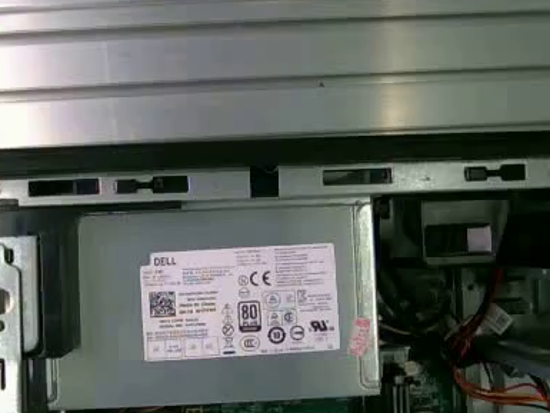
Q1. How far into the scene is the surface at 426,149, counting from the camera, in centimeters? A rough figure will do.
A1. 22 centimeters.

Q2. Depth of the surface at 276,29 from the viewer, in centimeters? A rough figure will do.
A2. 40 centimeters.

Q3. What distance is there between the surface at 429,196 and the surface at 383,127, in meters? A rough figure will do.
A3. 0.18 meters.

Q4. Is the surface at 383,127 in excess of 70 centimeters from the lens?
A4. Nope.

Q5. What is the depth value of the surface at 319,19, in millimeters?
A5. 400 millimeters.

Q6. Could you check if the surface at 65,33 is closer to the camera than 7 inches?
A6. Nope.

